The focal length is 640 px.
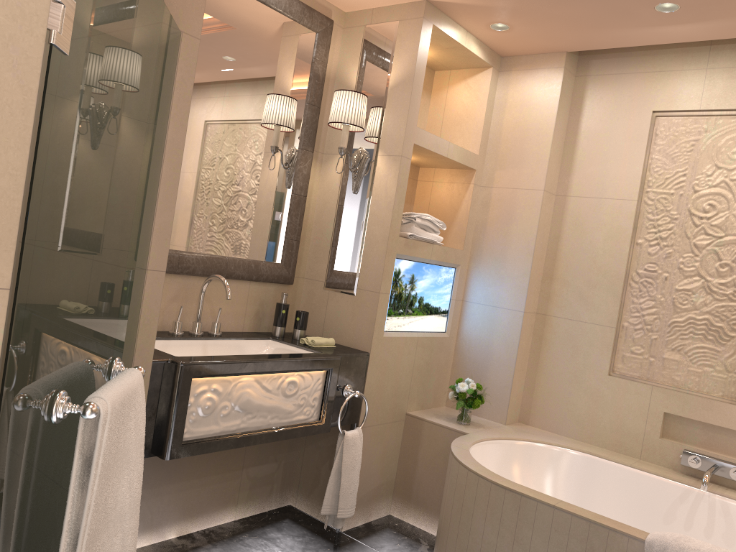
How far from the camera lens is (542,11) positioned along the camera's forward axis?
9.36 ft

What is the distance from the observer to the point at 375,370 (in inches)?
119

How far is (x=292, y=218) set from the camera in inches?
122

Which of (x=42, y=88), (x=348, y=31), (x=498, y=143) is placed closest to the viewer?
(x=42, y=88)

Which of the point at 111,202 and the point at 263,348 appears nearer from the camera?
the point at 111,202

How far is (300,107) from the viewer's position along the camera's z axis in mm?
3053

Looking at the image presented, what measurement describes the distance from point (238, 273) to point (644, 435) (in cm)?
206

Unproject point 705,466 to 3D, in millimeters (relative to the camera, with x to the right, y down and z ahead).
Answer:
(1506, 848, 2844)

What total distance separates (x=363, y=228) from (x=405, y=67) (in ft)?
2.53

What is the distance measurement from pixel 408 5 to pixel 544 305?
1.67 meters

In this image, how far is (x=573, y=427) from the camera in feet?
10.7

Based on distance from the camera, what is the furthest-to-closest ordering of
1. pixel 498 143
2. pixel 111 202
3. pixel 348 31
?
pixel 498 143 → pixel 348 31 → pixel 111 202

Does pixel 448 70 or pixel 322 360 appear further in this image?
pixel 448 70

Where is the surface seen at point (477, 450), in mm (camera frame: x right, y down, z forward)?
(502, 798, 2918)

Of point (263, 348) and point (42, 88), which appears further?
point (263, 348)

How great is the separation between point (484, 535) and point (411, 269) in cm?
128

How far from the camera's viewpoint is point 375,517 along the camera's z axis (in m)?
3.18

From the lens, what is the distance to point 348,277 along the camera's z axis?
10.1 feet

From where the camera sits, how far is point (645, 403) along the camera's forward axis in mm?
3056

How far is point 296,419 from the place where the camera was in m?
2.60

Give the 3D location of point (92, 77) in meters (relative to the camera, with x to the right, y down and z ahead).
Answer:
(-1.09, -0.79, 2.53)

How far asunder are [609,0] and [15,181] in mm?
2515

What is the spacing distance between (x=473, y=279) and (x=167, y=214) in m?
2.13
